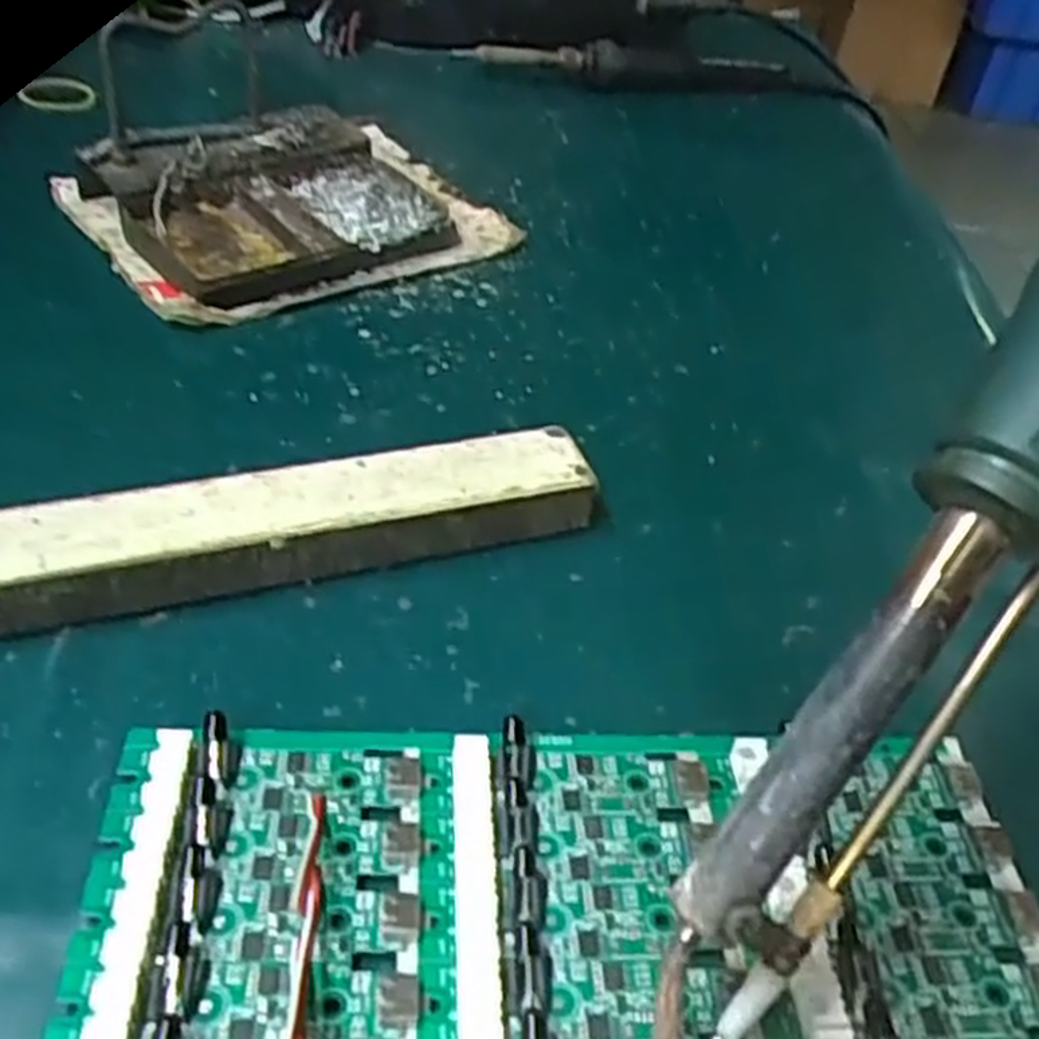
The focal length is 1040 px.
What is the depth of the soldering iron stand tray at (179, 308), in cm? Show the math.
Opposite edges: (51, 177), (523, 241)
Physical size ~ 18.9 cm
Size in pixels = sqrt((523 - 51)**2 + (241 - 177)**2) = 476 px
Depth = focal length * physical size / size in pixels = 1040 * 18.9 / 476 = 41.3 cm
